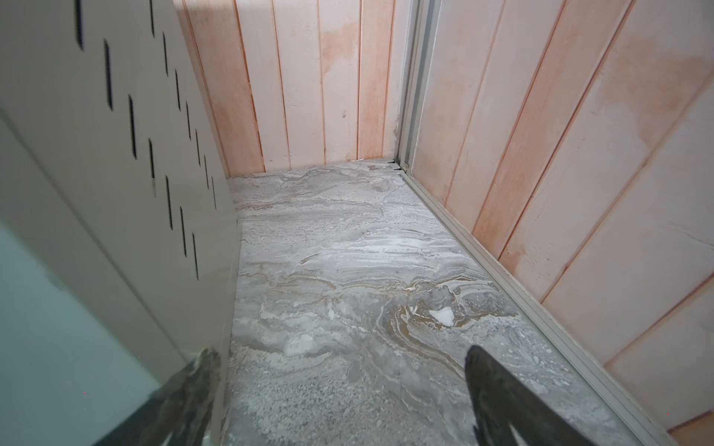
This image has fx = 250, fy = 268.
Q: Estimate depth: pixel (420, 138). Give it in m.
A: 0.492 meters
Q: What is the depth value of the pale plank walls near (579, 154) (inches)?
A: 9.4 inches
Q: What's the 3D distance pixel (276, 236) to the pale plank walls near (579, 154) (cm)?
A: 32.9 centimeters
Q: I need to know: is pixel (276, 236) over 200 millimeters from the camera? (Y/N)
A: Y
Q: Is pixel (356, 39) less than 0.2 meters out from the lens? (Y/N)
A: N
